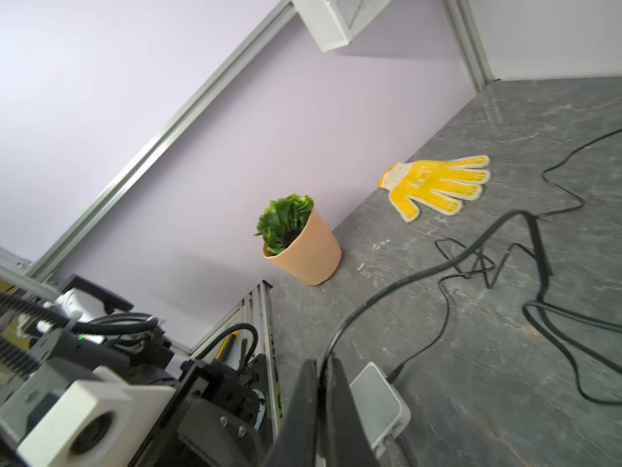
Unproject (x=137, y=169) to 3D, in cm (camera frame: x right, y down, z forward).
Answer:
(-33.9, -11.8, 52.3)

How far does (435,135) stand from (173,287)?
0.723 metres

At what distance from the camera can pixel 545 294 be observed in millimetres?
279

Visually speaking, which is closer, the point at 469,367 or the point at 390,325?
the point at 469,367

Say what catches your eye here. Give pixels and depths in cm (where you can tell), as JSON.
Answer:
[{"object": "switch", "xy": [380, 400], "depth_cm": 31.2}, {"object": "black cable", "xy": [407, 278]}]

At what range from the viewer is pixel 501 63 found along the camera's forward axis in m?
0.544

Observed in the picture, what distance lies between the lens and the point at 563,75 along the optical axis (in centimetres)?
44.8

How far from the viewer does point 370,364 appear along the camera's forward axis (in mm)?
348

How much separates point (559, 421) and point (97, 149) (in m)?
0.748

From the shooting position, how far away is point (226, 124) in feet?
1.795

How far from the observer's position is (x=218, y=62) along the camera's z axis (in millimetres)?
491

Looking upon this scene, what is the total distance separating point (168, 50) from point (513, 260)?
0.632 meters

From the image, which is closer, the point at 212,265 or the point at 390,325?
the point at 390,325

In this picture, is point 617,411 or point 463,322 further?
point 463,322

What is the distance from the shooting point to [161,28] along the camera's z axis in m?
0.457

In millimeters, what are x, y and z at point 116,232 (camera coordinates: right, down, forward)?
(-425, -4, 589)

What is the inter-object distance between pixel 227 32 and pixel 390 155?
1.399ft

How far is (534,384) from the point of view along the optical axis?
0.245 m
